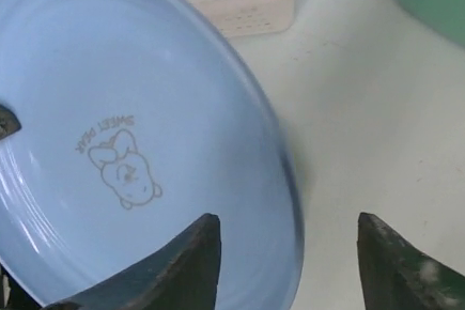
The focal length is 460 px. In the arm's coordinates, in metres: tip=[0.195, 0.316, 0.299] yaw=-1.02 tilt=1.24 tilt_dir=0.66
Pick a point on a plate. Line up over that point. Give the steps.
Plate: at (65, 41)
Where the gripper would land: (385, 293)
Gap right in the image ≈ -0.100 m
Gap up in the image ≈ 0.085 m
Image right, in the arm's axes = (cos(yaw), sin(yaw)) = (cos(-1.02), sin(-1.02)) = (0.523, -0.852)
Image up, in the arm's axes = (-sin(yaw), cos(yaw)) = (0.852, 0.523)
Move = gap right * image right + gap up * image up = -0.100 * (0.523, -0.852) + 0.085 * (0.852, 0.523) = (0.020, 0.130) m
Goal = tip + move = (0.195, 0.316) + (0.020, 0.130) = (0.215, 0.446) m
Length of the move = sqrt(0.020^2 + 0.130^2) = 0.132 m
Lined up before the move (within 0.02 m)? 0.132 >= 0.02, so no
